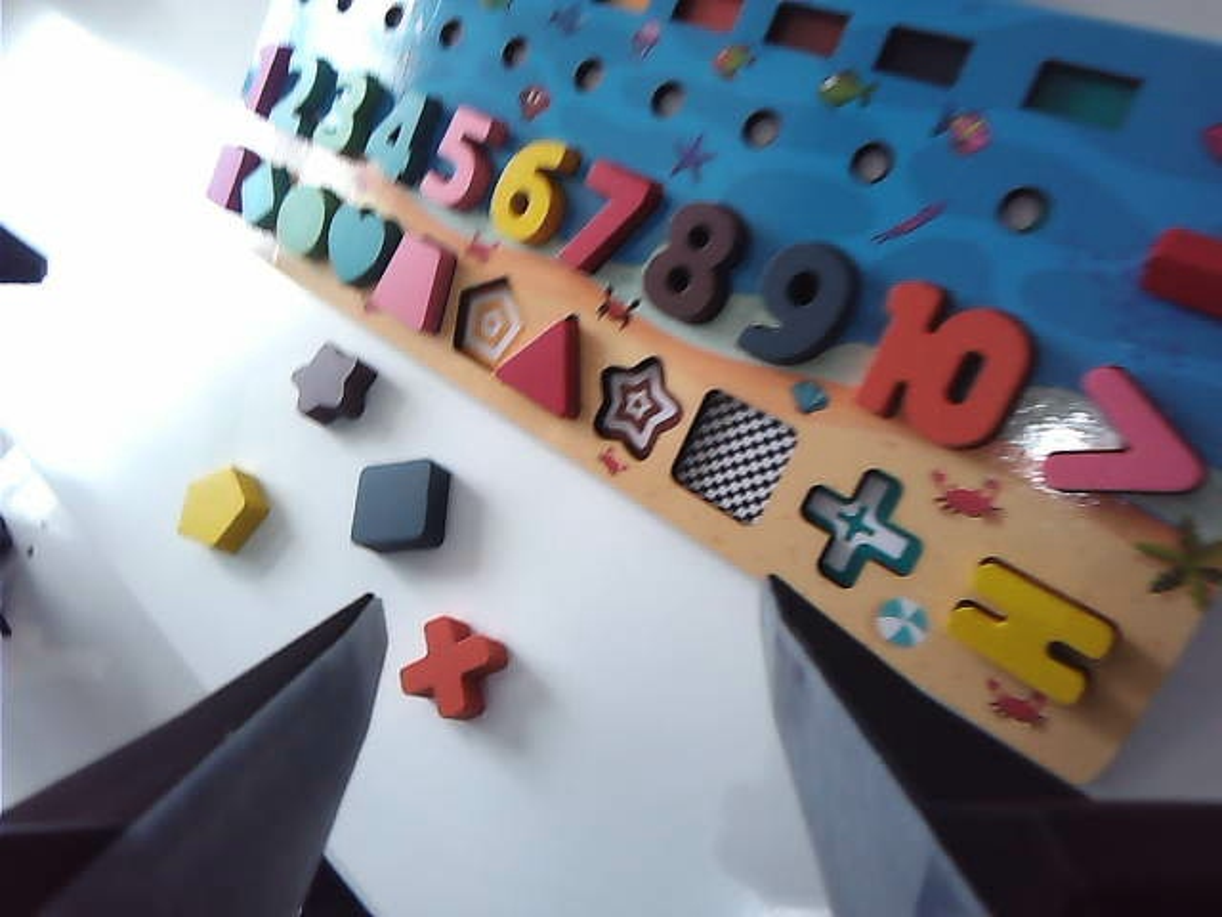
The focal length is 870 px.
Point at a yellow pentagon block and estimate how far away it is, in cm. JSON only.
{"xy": [226, 507], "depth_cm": 34.5}
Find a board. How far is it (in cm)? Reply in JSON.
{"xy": [850, 277], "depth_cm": 24.4}
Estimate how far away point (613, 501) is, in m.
0.295
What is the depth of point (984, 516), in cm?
22.9
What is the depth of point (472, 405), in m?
0.334
